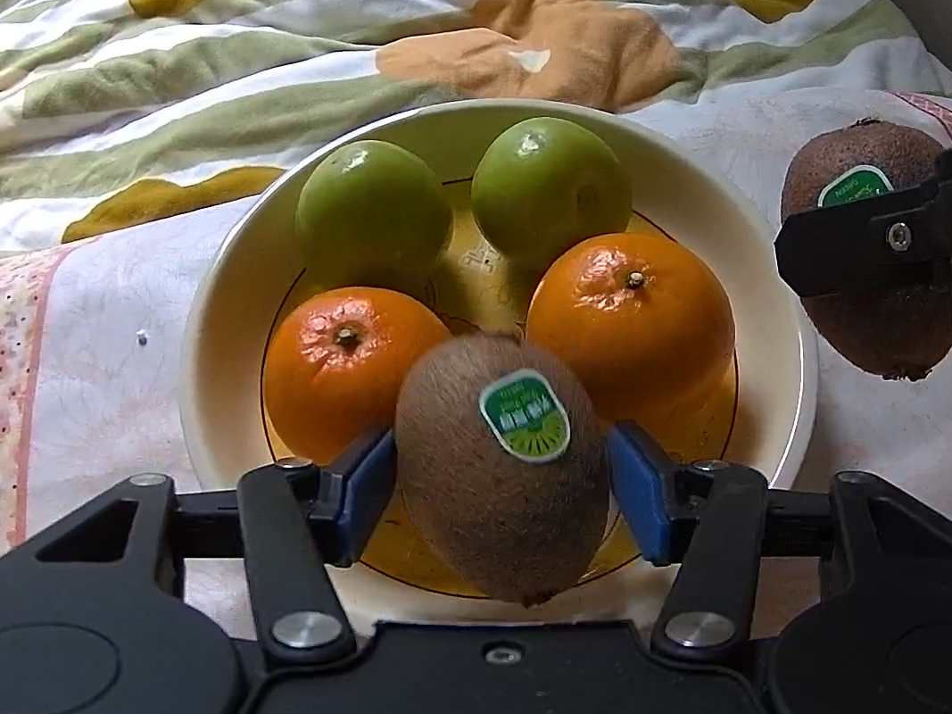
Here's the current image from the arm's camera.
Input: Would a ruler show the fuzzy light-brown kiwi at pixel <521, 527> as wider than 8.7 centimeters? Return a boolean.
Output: False
